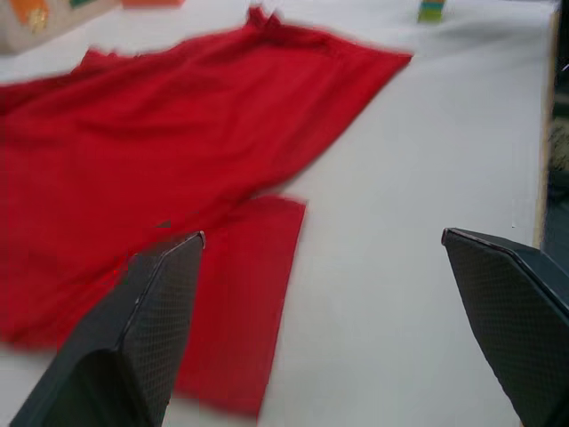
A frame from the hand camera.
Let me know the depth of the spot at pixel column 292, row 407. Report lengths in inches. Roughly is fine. About 6 inches
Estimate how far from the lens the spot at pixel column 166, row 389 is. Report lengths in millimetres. About 70 millimetres
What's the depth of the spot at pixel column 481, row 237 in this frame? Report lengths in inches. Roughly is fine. About 3 inches
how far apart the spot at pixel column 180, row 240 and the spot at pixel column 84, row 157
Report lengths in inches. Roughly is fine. About 9 inches
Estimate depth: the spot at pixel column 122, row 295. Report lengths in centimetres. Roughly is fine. About 6 centimetres
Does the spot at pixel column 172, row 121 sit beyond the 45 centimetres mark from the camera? No
